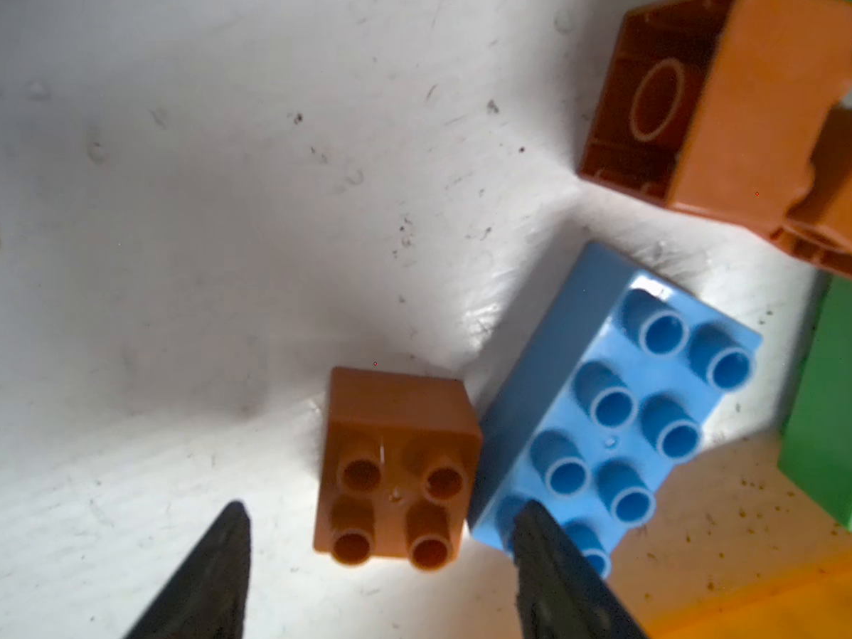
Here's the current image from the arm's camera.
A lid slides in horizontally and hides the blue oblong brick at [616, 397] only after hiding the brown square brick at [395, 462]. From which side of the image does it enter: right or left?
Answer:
Left
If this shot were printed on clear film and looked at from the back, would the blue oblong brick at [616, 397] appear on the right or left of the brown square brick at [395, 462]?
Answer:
Left
